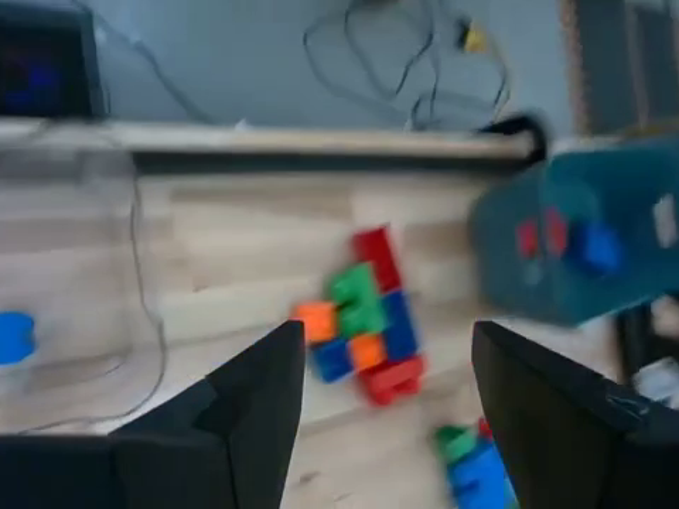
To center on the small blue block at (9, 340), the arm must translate left.
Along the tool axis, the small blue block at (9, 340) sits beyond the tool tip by 15.6 centimetres.
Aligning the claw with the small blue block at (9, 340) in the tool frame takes 22.7 centimetres left and 9.2 centimetres down.
